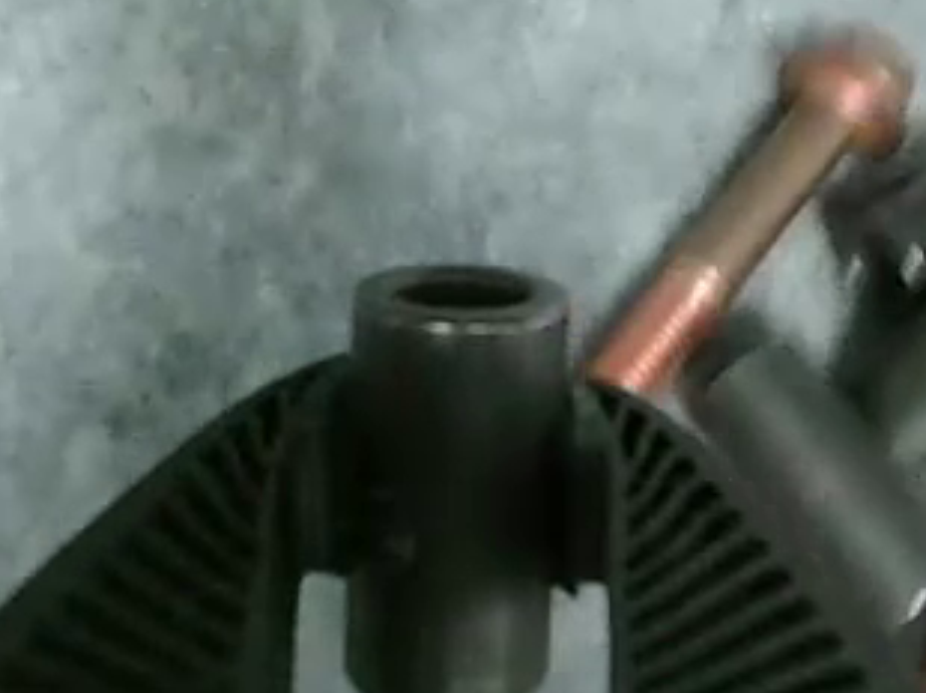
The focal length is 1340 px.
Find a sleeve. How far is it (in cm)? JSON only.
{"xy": [455, 551], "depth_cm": 11.3}
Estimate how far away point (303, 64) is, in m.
0.19
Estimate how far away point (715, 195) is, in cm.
19.5
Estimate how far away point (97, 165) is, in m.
0.18
